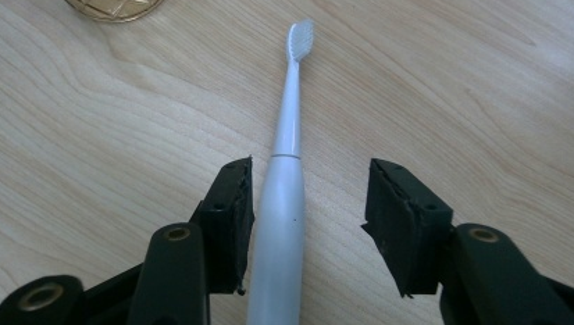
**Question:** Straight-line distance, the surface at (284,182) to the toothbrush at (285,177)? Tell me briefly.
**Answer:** Approximately 0.3 cm.

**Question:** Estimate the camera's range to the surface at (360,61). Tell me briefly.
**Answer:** Looks like 18.9 cm.

